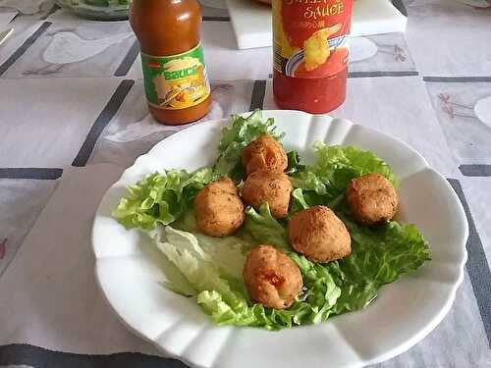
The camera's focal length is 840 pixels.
Prompt: So which is further, the fried crab ball at pixel <319, 235> or the green label on bottle at pixel <176, 79>?
A. the fried crab ball
B. the green label on bottle
Response: B

Prompt: Does the green lettuce leaf at pixel <234, 290> fit in 40 mm of space side to side?
A. Yes
B. No
Response: B

Prompt: What gripper opening do I need for the fried crab ball at pixel <319, 235>?
A. 14 mm
B. 7 mm
C. 46 mm
D. 25 mm
Response: C

Prompt: I'm curious how wide the green label on bottle at pixel <176, 79> is.
A. 35 mm
B. 86 mm
C. 55 mm
D. 135 mm
Response: C

Prompt: Estimate depth: the green lettuce leaf at pixel <234, 290>.
A. 1962 mm
B. 559 mm
C. 298 mm
D. 1047 mm
Response: B

